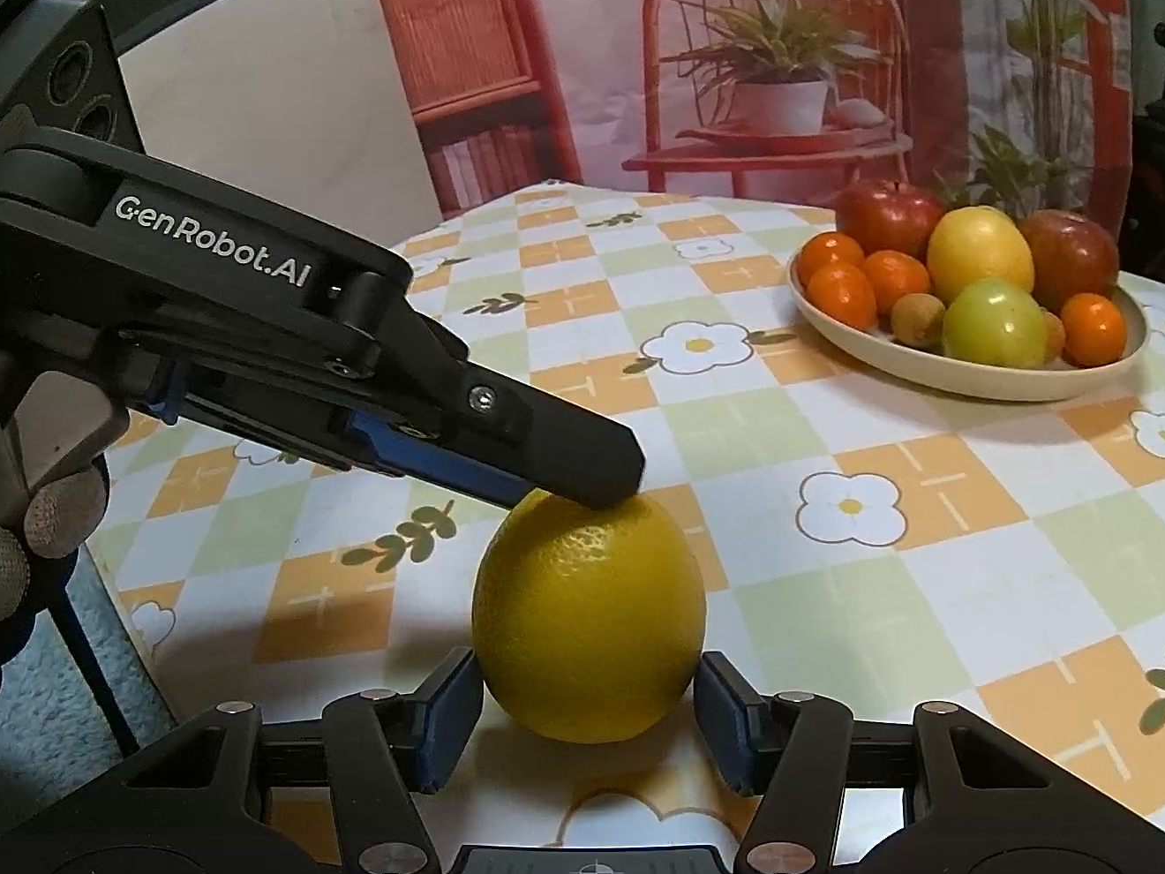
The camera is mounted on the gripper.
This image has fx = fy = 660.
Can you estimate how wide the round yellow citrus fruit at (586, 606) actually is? A gripper closing on the round yellow citrus fruit at (586, 606) needs an opening of about 4.7 centimeters.
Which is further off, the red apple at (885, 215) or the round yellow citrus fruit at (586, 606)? Between the red apple at (885, 215) and the round yellow citrus fruit at (586, 606), the greater distance from the camera belongs to the red apple.
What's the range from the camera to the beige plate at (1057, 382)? In camera coordinates, the beige plate at (1057, 382) has a depth of 20.6 centimeters.
